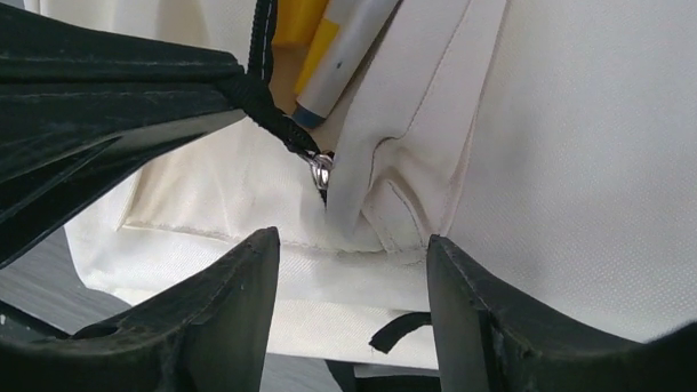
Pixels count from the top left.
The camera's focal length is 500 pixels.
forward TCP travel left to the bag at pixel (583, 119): 4.6 cm.
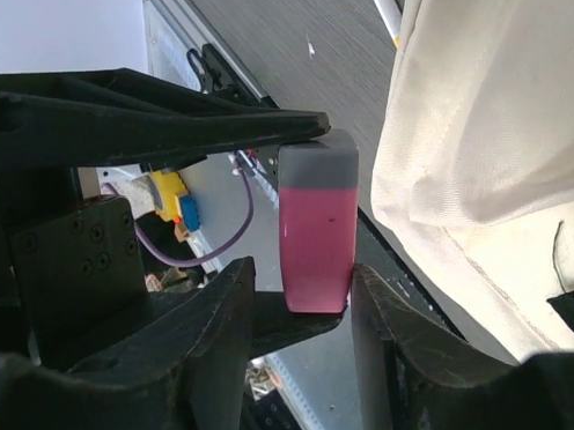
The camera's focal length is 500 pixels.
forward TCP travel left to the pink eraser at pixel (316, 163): 1.1 cm.
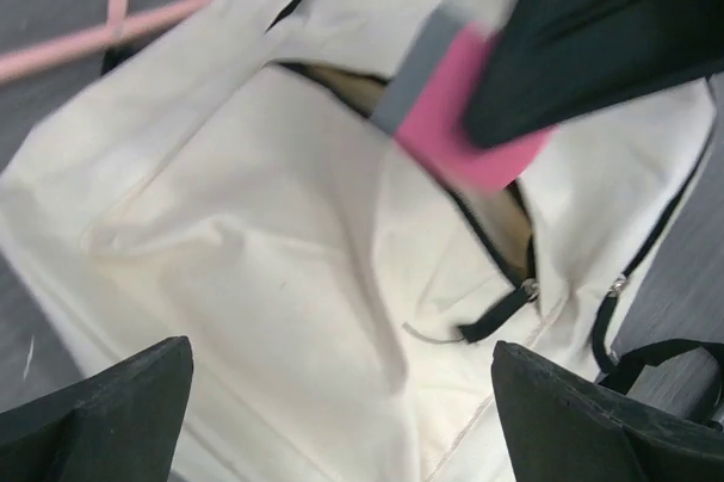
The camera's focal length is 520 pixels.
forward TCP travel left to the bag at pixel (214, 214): 11.2 cm.
